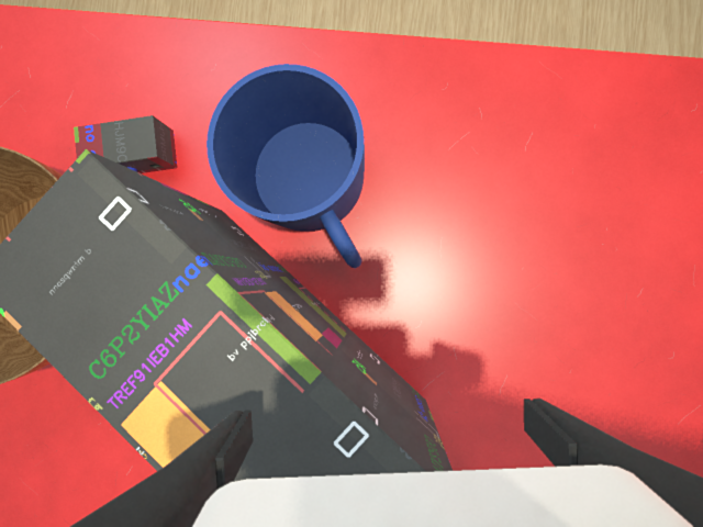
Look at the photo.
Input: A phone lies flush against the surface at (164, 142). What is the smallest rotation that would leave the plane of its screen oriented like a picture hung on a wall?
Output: 0°
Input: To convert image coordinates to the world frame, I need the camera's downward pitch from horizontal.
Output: 86°
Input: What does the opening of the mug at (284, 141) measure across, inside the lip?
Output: 8.6 cm
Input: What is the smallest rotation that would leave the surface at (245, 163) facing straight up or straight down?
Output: 87°
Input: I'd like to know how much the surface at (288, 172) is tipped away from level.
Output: 0°
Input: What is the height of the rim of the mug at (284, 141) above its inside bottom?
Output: 7.9 cm
